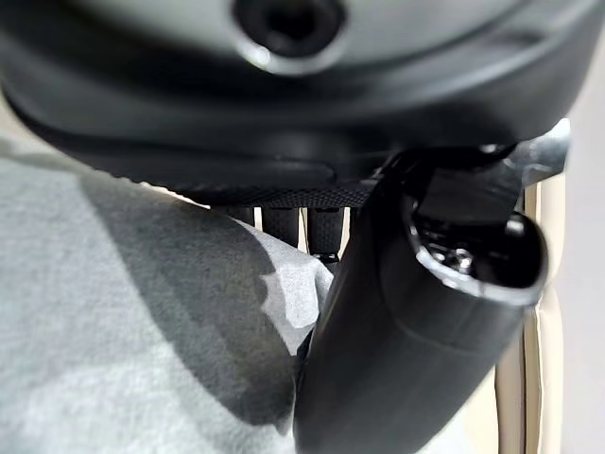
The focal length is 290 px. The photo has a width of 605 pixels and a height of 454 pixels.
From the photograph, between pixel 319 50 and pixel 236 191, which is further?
pixel 236 191

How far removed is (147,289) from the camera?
0.087 metres

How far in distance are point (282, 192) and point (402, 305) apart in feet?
0.154

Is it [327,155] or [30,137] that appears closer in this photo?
[327,155]

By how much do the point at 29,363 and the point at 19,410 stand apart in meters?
0.011

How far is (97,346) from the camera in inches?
2.78

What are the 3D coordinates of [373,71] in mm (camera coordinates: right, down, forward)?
(10, -29, 51)

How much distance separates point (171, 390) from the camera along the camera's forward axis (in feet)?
0.252

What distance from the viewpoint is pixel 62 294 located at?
2.85 inches

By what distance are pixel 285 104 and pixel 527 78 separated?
42 millimetres

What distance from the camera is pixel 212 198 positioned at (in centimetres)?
8.9

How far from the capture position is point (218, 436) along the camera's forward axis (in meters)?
0.078

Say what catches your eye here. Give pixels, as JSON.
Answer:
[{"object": "grey cushion", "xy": [123, 330]}]

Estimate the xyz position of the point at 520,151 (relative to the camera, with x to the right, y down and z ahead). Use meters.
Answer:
(0.044, -0.019, 0.062)

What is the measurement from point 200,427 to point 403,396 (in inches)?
2.13

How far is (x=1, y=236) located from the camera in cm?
7.1

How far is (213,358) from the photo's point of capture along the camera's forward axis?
0.287 ft
